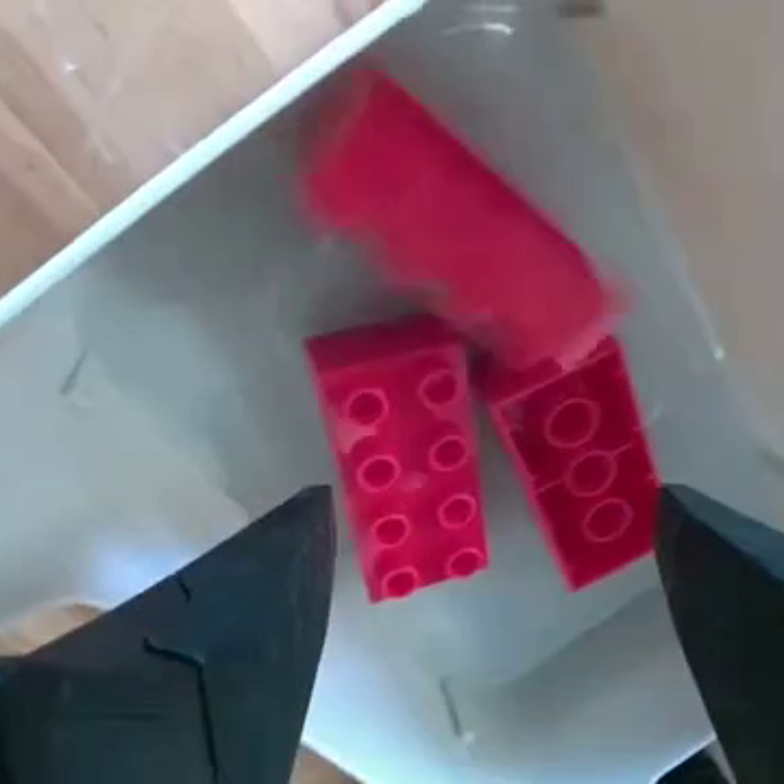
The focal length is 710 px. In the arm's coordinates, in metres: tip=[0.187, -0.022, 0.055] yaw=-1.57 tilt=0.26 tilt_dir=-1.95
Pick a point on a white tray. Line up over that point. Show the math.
White tray: at (118, 414)
Going straight down, the gripper lands at: (436, 392)
Gap right in the image ≈ -0.069 m
Gap up in the image ≈ -0.011 m
Image right, in the arm's axes = (cos(yaw), sin(yaw)) = (cos(-1.57), sin(-1.57)) = (0.001, -1.000)
Image up, in the arm's axes = (-sin(yaw), cos(yaw)) = (1.000, 0.001)
Move = gap right × image right + gap up × image up = -0.069 × (0.001, -1.000) + (-0.011) × (1.000, 0.001) = (-0.011, 0.069) m
Goal = tip + move = (0.187, -0.022) + (-0.011, 0.069) = (0.176, 0.047) m
Length of the move = √((-0.011)² + 0.069²) = 0.070 m
Already lined up (within 0.02 m)? 0.070 ≥ 0.02, so no
